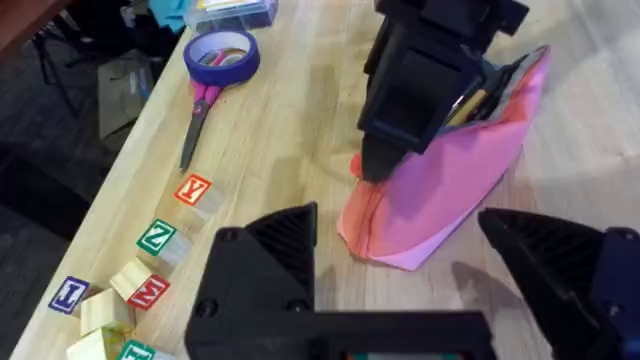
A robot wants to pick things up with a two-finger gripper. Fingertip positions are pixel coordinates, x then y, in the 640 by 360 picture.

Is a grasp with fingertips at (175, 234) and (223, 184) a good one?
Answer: No

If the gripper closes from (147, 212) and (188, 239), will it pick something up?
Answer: No

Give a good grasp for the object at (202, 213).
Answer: [[179, 224], [224, 179]]

